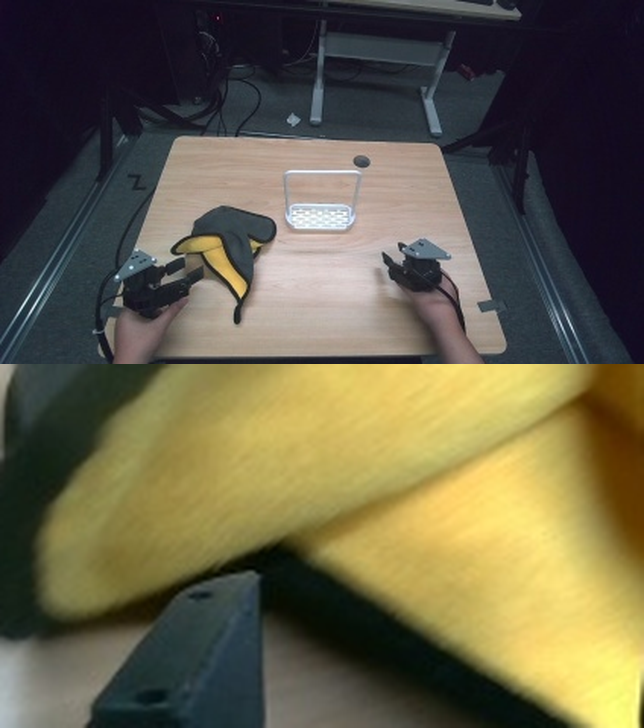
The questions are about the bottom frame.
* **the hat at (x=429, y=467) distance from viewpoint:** 0.153 m
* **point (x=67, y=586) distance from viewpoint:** 0.141 m
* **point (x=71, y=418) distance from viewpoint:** 0.116 m
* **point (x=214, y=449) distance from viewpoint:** 0.140 m
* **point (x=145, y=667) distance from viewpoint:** 0.079 m
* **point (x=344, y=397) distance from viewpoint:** 0.142 m
